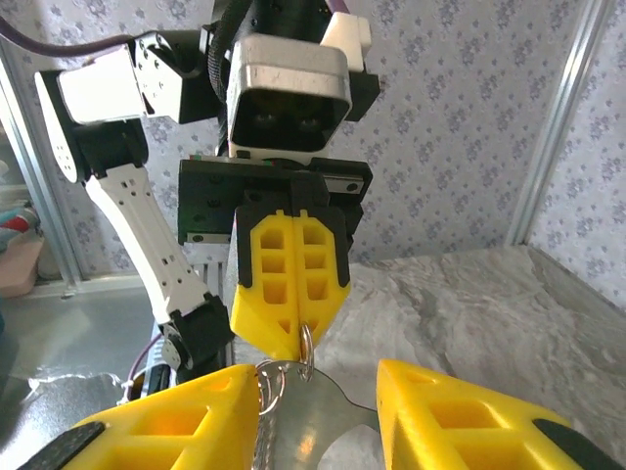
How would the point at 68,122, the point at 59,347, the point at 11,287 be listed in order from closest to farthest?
the point at 68,122
the point at 59,347
the point at 11,287

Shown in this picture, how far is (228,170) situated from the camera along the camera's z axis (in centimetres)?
17.7

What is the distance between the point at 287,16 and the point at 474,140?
2.363 ft

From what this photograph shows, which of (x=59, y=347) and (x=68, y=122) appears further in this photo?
(x=59, y=347)

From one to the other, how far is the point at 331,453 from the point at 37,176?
0.63 meters

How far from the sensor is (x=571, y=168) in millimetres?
818

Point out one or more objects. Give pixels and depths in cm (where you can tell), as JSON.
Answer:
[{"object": "keyring", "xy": [305, 343]}, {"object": "flat silver blade", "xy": [328, 426], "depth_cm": 14.2}]

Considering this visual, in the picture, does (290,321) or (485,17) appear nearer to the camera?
(290,321)

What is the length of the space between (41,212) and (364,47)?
2.353ft

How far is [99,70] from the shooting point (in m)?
0.34

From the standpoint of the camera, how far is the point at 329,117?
0.15m

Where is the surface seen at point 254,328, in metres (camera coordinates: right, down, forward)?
(-0.025, 0.039, 0.160)

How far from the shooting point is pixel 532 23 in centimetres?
71.6

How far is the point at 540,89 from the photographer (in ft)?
2.59

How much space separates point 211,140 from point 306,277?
1.938 ft

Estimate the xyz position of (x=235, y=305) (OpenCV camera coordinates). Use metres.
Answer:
(-0.033, 0.030, 0.161)

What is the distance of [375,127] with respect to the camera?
0.75 m

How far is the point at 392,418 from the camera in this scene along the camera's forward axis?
0.08 meters
